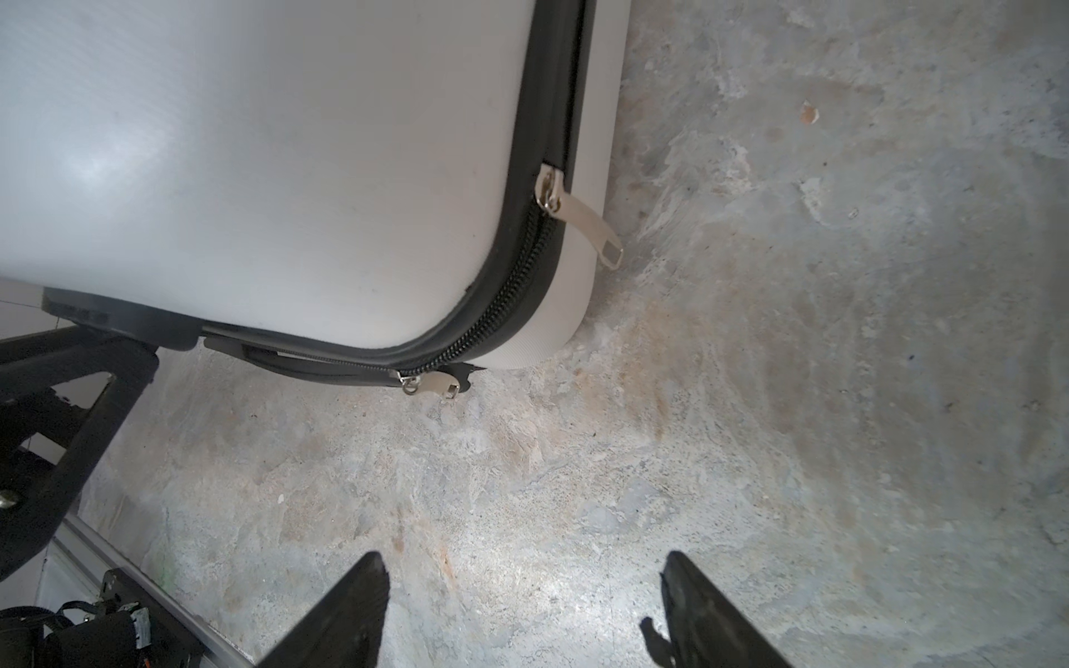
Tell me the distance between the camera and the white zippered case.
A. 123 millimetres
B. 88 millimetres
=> B
